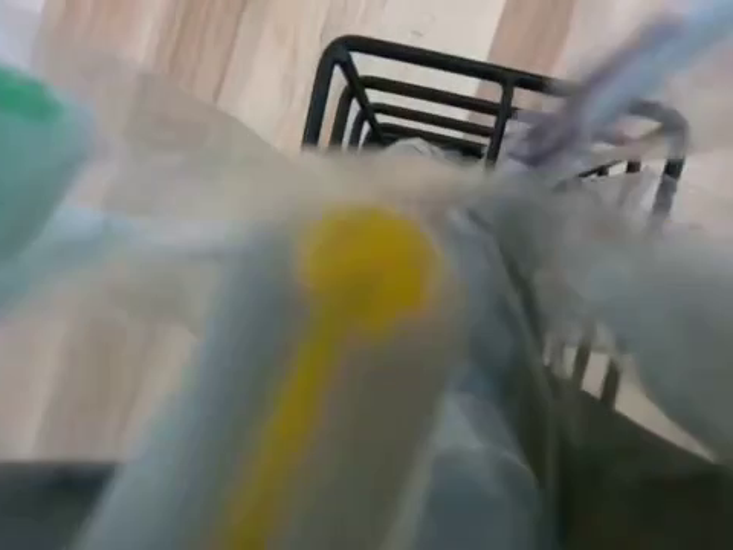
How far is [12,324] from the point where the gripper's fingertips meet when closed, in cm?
19.5

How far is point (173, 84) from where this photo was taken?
0.673 feet

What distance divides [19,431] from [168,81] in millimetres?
159

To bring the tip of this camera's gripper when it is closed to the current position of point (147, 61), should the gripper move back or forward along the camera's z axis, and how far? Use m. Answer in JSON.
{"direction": "forward", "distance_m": 0.097}

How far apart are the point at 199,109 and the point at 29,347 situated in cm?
12.2

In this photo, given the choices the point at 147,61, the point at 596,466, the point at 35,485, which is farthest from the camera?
the point at 147,61

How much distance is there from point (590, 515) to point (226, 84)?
0.199 m

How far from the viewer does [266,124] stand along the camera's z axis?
204mm

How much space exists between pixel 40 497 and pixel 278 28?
0.202 meters

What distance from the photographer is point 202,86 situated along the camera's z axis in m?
0.205

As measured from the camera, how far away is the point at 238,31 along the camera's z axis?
7.98 inches

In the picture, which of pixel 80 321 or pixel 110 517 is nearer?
pixel 110 517

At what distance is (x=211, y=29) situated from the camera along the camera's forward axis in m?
0.203

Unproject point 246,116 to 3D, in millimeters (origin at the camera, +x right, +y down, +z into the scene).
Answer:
(-48, -64, 204)

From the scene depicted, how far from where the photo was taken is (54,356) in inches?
8.41

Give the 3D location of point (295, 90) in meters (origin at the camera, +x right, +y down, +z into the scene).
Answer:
(-0.028, -0.074, 0.203)

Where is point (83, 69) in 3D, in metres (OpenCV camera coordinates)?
(-0.114, -0.083, 0.207)

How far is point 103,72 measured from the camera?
20.6cm

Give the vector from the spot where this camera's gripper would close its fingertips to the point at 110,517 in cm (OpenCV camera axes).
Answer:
(-3.6, -0.1, -7.1)

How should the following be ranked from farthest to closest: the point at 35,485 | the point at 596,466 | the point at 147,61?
the point at 147,61 > the point at 596,466 > the point at 35,485

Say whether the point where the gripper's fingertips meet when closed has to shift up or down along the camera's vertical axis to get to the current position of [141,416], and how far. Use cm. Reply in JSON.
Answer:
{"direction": "down", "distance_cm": 4.0}

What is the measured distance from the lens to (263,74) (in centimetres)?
20.3

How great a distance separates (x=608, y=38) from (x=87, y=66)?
21.1cm

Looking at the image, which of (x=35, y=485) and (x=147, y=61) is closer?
(x=35, y=485)

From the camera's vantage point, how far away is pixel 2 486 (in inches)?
1.45

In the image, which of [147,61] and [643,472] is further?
[147,61]

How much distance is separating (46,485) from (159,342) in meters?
0.186
